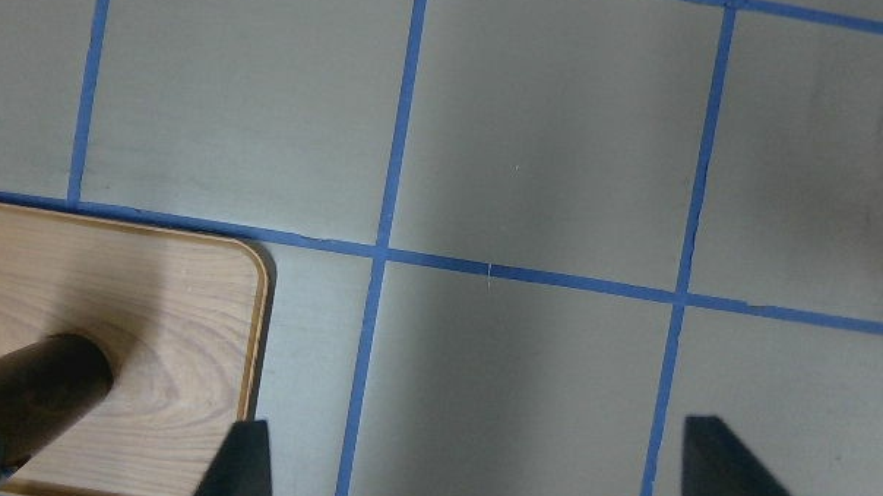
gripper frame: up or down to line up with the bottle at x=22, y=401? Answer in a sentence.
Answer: To aim directly at the bottle at x=22, y=401, the end effector must shift, in its own frame, down.
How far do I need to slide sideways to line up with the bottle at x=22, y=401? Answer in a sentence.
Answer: The side offset from the fingertips to the bottle at x=22, y=401 works out to 25.7 cm left.
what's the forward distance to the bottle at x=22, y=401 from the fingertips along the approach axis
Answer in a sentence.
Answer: The forward offset of the bottle at x=22, y=401 from the gripper's fingertips along the approach axis is 24.6 cm.
